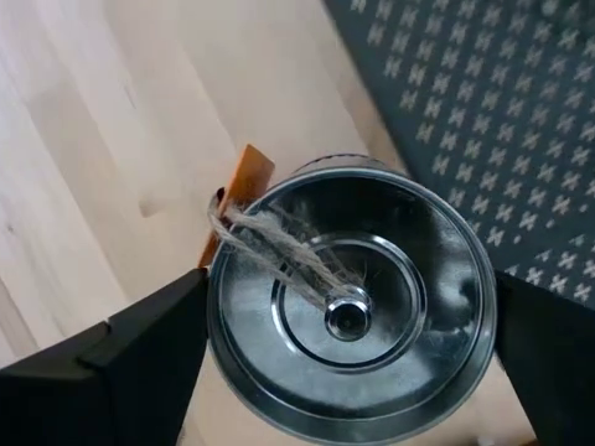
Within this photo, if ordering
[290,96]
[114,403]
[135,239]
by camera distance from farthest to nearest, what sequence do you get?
1. [135,239]
2. [290,96]
3. [114,403]

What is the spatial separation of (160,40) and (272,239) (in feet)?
0.93

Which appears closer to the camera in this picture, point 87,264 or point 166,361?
point 166,361

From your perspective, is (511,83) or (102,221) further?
(102,221)

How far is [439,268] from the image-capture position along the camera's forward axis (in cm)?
10.2

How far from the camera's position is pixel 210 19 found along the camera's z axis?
31.5cm

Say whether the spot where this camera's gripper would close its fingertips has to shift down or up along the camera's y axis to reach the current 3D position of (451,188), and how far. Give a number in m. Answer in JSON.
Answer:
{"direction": "up", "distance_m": 0.033}

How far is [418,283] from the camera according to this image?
0.339 feet

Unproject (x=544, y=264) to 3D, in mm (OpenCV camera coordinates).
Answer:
(112, 19, 176)

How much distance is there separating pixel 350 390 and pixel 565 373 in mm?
55

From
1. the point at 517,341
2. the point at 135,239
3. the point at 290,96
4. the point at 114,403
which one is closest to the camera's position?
the point at 114,403

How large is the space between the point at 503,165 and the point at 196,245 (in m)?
0.24

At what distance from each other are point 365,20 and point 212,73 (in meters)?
0.18

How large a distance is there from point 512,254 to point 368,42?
115mm

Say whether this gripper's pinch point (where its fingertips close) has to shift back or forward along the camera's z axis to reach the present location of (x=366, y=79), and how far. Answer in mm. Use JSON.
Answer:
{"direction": "forward", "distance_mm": 69}

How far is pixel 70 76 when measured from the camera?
1.088ft

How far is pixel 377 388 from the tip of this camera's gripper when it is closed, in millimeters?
28

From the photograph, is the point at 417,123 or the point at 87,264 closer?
the point at 417,123

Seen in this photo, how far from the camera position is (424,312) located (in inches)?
4.11

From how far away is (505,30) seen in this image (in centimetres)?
16.9

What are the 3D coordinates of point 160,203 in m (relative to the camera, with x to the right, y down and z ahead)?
(-0.112, -0.016, 0.334)

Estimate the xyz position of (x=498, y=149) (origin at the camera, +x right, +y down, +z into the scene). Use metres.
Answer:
(0.089, -0.033, 0.174)

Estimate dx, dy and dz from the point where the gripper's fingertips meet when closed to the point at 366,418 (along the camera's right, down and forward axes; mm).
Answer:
(4, 36, 2)

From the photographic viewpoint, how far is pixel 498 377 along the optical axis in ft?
1.05

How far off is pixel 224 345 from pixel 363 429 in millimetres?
44

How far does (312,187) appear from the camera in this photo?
0.10 metres

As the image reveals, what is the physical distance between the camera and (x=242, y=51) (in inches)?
12.41
